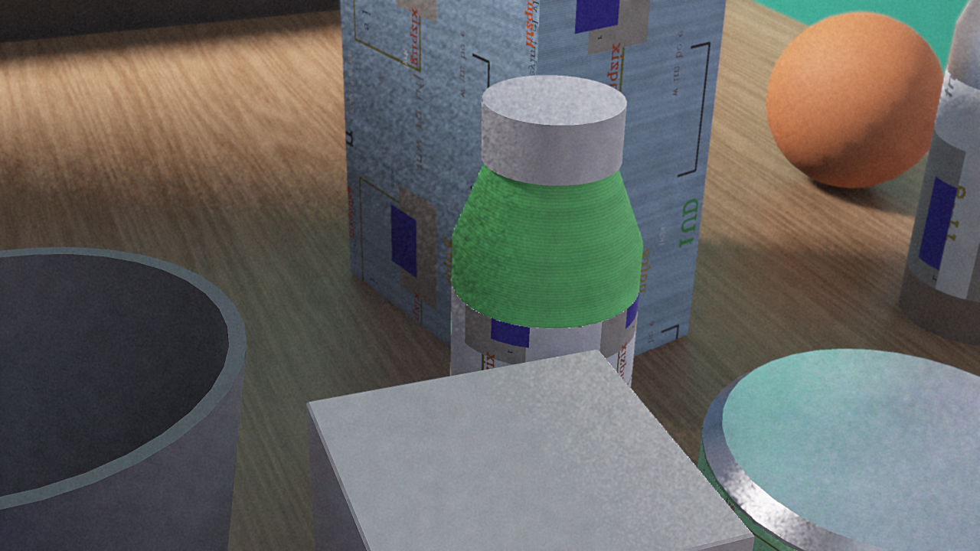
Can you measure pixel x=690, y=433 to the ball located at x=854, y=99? About 0.168 m.
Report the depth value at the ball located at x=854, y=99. About 0.434 m.
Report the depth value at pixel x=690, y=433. About 0.328 m.
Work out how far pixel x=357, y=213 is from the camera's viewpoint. About 0.389 m.
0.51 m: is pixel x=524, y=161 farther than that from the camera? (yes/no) No.
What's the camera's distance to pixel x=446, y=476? About 0.211 m.
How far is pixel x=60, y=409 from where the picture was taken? About 0.247 m.
